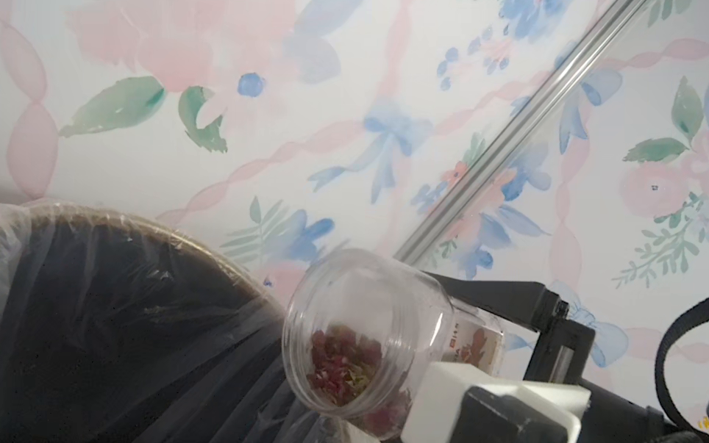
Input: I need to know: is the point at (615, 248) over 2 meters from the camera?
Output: No
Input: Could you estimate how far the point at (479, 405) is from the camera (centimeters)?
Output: That's 16.6 centimeters.
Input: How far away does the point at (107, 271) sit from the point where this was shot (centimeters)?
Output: 33.3 centimeters from the camera.
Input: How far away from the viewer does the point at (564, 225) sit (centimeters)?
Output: That's 78.9 centimeters.
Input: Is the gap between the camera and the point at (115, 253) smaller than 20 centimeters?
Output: No
